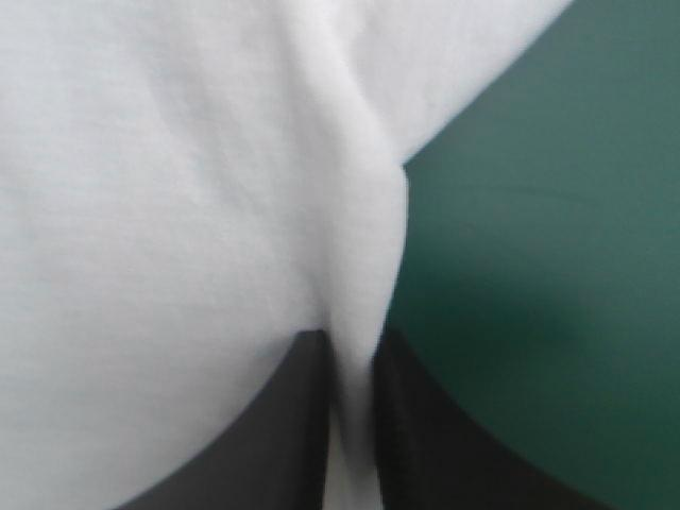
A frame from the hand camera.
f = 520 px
distance camera the T-shirt located at (158, 213)
No need to be exact. Use a full sentence.
The z-distance from the camera to the T-shirt located at (158, 213) is 11 centimeters.

distance from camera to pixel (390, 148)? No need to be exact. Use a full sentence.
From the lens, pixel (390, 148) is about 11 centimeters away.

pixel (576, 332) further than 7.2 centimeters from cam
Yes

Let me know the depth of pixel (647, 199). No need to be exact. Use a full sentence.
Relative to the camera, pixel (647, 199) sits at a depth of 11 centimeters.

Distance between pixel (647, 199) and the T-shirt located at (158, 213) please
No need to be exact. Use a full sentence.
A string stretched from pixel (647, 199) to the T-shirt located at (158, 213) would measure 10 centimeters.

depth of pixel (74, 236)
No need to be exact. Use a full sentence.
Pixel (74, 236) is at a depth of 11 centimeters.

Distance of pixel (630, 355) relative to pixel (74, 236)? No need to be exact. Use a full sentence.
Going straight from pixel (74, 236) to pixel (630, 355) covers 12 centimeters.

From the camera, how far is pixel (99, 147)? No need to be exact. Use a full sentence.
The distance from the camera to pixel (99, 147) is 11 centimeters.

